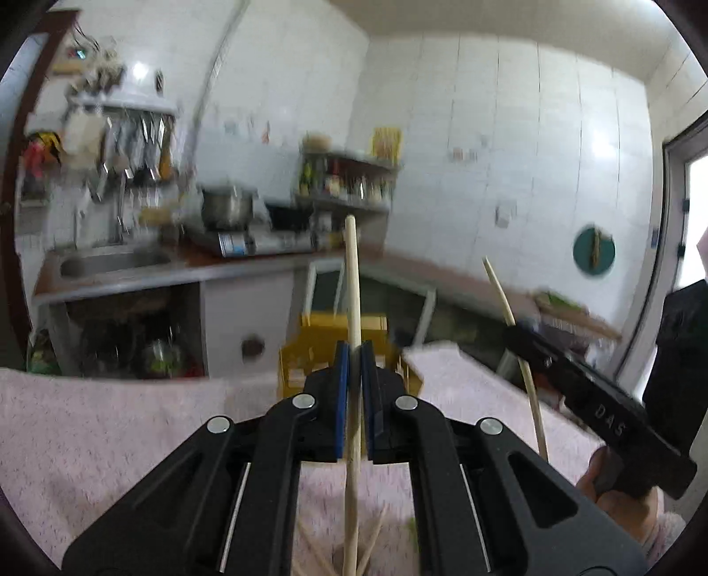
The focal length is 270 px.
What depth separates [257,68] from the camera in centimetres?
119.4

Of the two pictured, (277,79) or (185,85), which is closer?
(185,85)

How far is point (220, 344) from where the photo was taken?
3.421 ft

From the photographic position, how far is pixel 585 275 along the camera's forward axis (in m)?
1.320

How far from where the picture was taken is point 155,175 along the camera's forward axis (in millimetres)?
896

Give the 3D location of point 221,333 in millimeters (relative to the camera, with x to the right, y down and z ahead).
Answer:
(-552, 213, 1035)

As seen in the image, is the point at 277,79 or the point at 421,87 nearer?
the point at 277,79

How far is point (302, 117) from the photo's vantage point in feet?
5.412

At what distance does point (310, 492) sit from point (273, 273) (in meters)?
1.068

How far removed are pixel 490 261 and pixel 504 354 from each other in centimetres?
71.9

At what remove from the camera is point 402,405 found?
77 millimetres

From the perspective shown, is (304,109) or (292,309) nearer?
(292,309)

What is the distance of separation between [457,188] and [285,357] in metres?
1.800

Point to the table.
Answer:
[111,434]

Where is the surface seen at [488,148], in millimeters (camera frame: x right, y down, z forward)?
(930, -927, 1563)

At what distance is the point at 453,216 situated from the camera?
1.780 metres

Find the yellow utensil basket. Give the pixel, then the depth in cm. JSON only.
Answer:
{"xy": [319, 350], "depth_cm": 31.5}

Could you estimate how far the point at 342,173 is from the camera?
1.847 meters

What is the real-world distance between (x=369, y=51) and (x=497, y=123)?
4.547ft
